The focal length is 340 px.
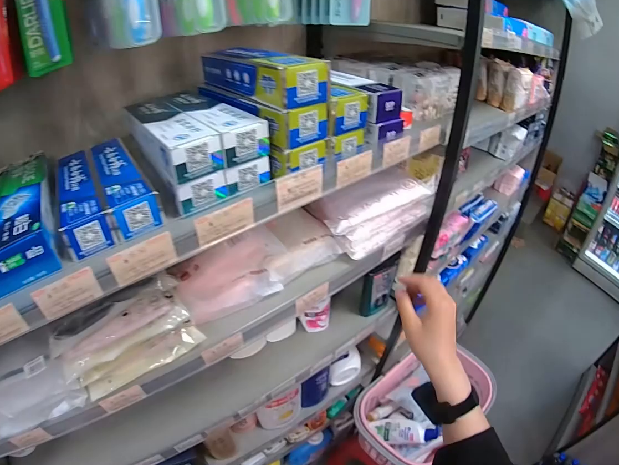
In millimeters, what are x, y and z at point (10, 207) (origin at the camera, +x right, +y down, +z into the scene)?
(-285, -22, 232)

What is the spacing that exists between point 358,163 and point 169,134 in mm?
202

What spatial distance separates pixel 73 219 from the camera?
0.23 meters

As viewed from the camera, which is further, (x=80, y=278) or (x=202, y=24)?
(x=202, y=24)

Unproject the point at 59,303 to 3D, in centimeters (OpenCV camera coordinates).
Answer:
(-19.2, 5.7, 20.9)

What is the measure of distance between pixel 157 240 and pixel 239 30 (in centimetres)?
43.8

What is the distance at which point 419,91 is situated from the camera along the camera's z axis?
0.51 meters

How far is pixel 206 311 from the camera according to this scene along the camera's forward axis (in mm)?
393

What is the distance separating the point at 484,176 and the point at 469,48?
0.42 meters

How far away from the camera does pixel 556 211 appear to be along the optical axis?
242.8 cm

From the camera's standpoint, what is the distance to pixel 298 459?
109.9 centimetres

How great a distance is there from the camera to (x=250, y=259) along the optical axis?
0.40 meters

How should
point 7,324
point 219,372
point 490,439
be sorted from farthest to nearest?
point 219,372
point 490,439
point 7,324

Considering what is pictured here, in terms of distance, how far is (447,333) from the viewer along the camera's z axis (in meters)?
0.40

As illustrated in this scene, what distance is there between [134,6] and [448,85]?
0.55 m

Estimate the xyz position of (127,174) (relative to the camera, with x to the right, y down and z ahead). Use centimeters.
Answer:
(-17.5, -5.5, 29.2)

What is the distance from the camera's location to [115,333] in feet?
0.98

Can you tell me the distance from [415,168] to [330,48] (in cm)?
28.7

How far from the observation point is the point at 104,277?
9.10 inches

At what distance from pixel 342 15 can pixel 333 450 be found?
1525 mm

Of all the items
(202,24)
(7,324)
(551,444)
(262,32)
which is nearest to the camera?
(7,324)

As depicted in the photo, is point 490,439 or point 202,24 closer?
point 202,24

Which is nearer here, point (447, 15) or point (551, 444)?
point (447, 15)
